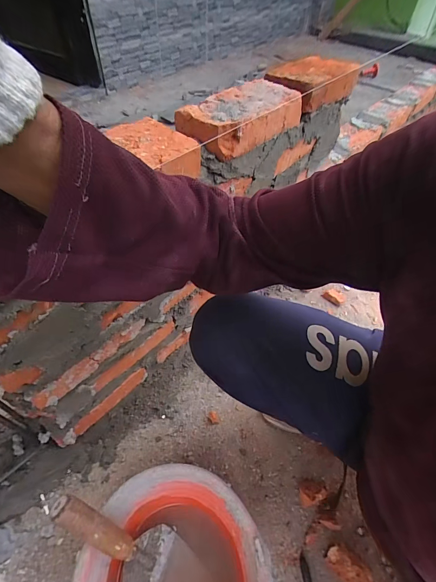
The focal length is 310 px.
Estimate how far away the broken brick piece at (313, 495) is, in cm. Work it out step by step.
Edge pixels: (309, 478), (309, 508)
Physical size ≈ 5.3 cm
Size in the image = 508 − 478 = 30 px
Depth = focal length × physical size / size in the image = 310 × 5.3 / 30 = 54.8 cm
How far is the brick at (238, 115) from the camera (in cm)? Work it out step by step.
Edge pixels: (192, 138), (300, 93)
Physical size ≈ 17.8 cm
Size in the image = √((300 − 192)² + (138 − 93)²) = 117 px
Depth = focal length × physical size / size in the image = 310 × 17.8 / 117 = 47.2 cm
